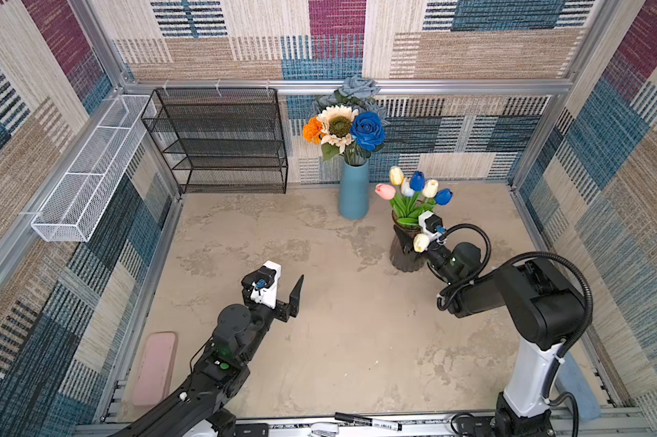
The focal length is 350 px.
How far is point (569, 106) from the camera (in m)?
1.01
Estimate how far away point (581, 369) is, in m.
0.85
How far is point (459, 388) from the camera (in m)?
0.82
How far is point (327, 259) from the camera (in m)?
1.04
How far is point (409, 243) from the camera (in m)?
0.85
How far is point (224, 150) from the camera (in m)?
1.15
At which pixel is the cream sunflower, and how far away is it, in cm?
(337, 126), 78.0 cm
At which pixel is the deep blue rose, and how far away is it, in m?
(369, 129), 0.706 m
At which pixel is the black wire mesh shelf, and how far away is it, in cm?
(221, 141), 113.0 cm
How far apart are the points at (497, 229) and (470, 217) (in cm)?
8.9
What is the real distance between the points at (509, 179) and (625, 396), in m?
0.73
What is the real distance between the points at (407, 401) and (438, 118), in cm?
80.1
